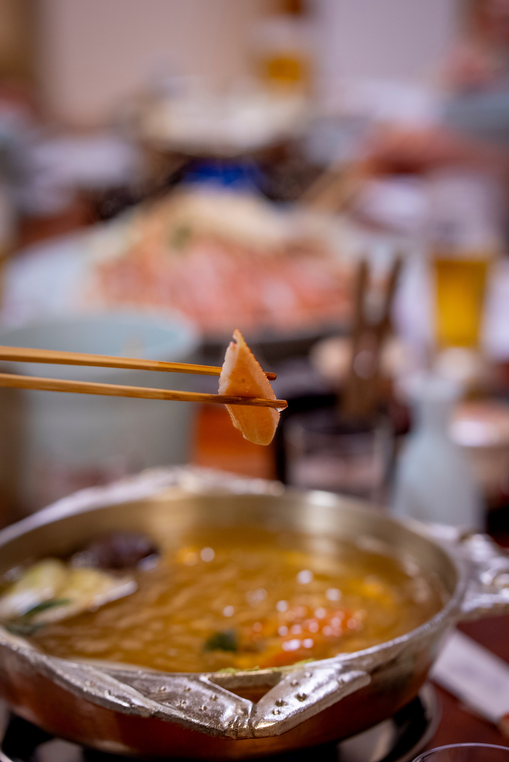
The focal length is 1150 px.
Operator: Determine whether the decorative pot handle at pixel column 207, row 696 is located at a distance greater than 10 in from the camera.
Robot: yes
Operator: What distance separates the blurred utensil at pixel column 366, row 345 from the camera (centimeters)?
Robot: about 93 cm
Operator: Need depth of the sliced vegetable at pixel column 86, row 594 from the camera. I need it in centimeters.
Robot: about 64 cm
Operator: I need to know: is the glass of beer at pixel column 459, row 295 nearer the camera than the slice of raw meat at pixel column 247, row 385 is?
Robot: no
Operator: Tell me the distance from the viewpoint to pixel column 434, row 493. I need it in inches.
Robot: about 32 in
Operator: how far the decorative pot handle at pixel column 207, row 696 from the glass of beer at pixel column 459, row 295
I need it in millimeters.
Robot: about 719 mm
